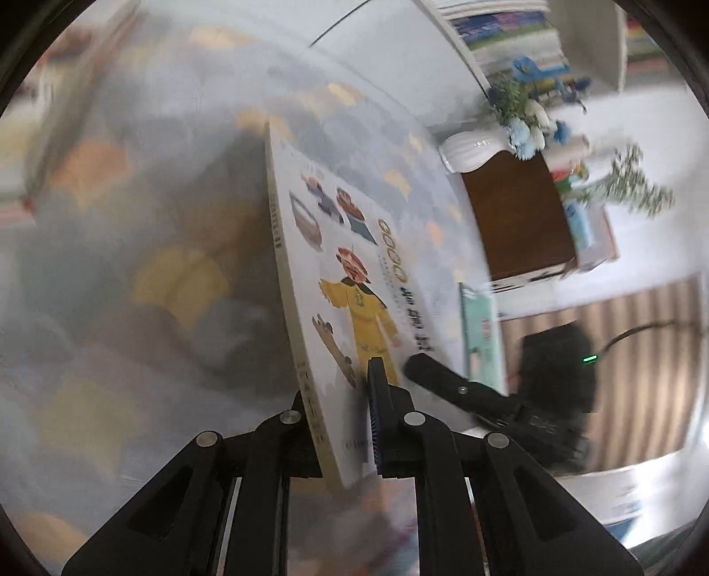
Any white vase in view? yes
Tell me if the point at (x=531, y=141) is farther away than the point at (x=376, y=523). yes
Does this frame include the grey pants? no
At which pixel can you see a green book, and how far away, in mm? (x=481, y=328), 443 mm
